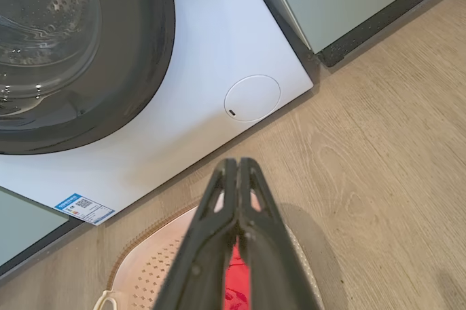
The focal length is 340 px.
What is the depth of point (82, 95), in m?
0.537
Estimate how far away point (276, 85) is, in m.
0.645
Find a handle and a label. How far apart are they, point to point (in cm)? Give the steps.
Handle: pixel (107, 298), depth ≈ 49.5 cm
Label: pixel (77, 206), depth ≈ 73.6 cm
Difference across the image ≈ 17.1 cm
Depth difference = 73.6 - 49.5 = 24.1 cm
Straight-line distance = sqrt(difference across the image^2 + depth difference^2) = sqrt(17.1^2 + 24.1^2) = 29.6 cm
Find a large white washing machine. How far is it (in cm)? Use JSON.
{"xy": [41, 30], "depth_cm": 48.7}
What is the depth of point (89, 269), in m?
0.774
